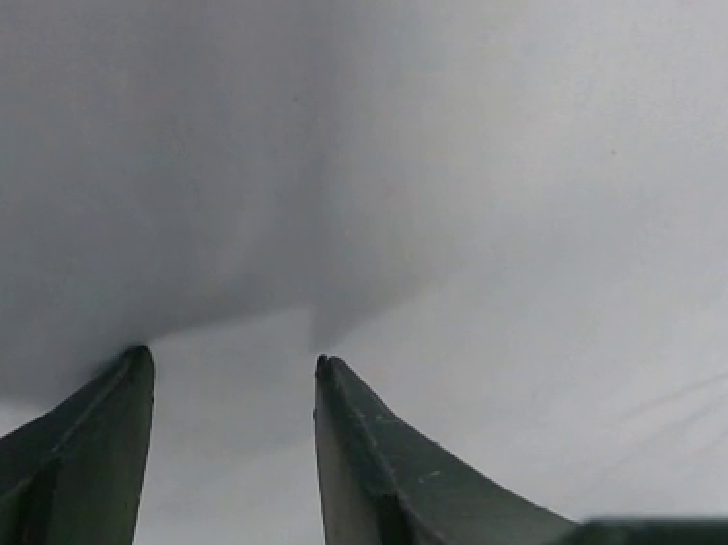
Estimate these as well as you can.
* **the spot at pixel (178, 333)/the spot at pixel (148, 43) farther from lens:** The spot at pixel (178, 333)
* **estimated depth of the spot at pixel (189, 353):** 0.149 meters
* **depth at the spot at pixel (596, 215):** 0.164 meters
